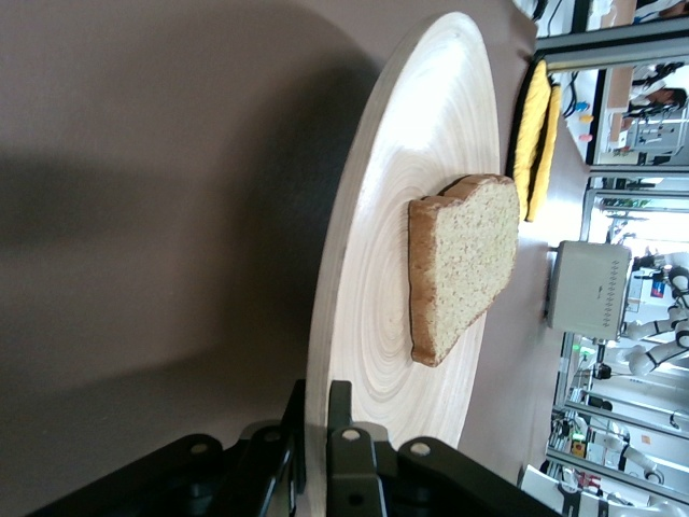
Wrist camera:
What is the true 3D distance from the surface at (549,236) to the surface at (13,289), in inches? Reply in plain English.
The estimated distance from the surface at (13,289) to the surface at (549,236) is 41.8 inches.
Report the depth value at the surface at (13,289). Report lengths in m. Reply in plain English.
The camera is separated from the surface at (13,289) by 0.120 metres.
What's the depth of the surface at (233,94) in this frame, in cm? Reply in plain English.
The range from the camera to the surface at (233,94) is 17.5 centimetres.
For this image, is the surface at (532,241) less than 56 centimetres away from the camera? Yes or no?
no
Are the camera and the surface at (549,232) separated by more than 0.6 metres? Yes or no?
yes
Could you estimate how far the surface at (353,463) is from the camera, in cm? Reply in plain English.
The surface at (353,463) appears at a camera distance of 10.1 centimetres.
